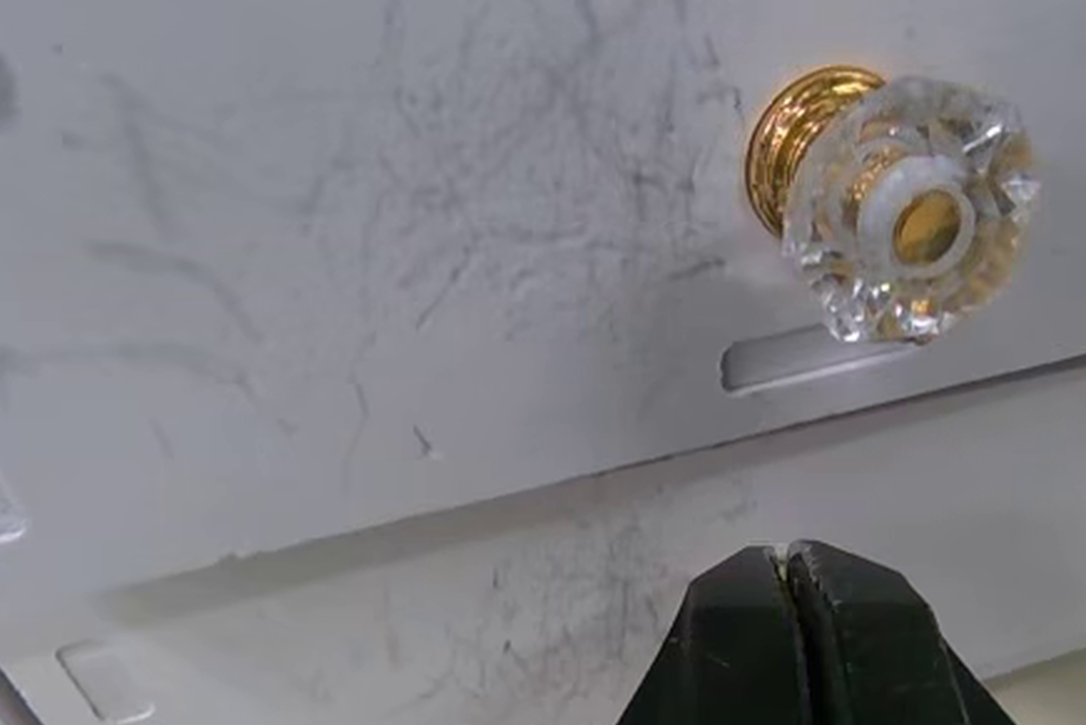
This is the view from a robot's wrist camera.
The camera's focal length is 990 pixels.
width across the crystal knob near <895, 190>:
2.1 centimeters
the top drawer near <347, 222> camera depth:
7.0 centimeters
